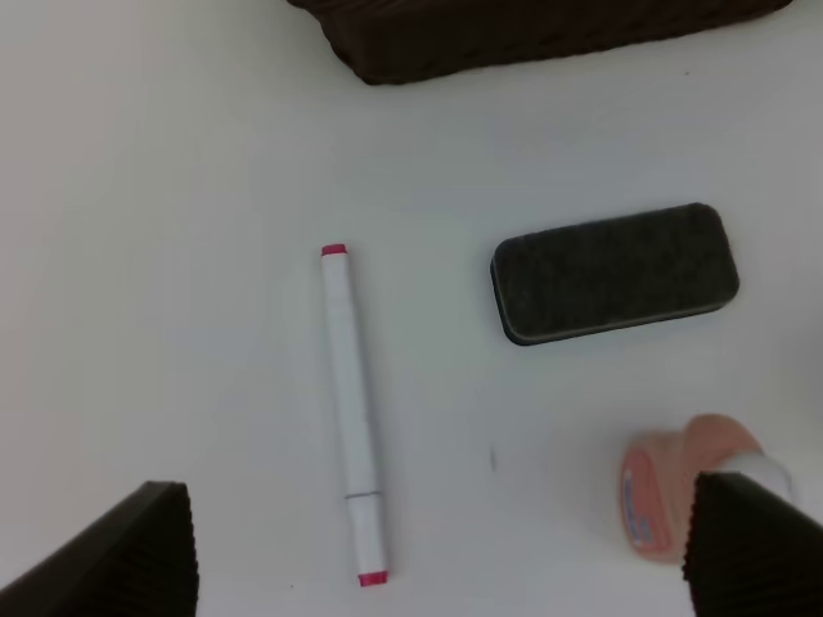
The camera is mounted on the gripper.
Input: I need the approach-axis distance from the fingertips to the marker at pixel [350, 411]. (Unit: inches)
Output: 7.7 in
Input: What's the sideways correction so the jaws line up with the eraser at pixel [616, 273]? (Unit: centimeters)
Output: 8.9 cm right
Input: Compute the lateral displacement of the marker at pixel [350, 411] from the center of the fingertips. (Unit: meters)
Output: 0.032 m left
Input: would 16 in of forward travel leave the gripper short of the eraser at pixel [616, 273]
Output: nope
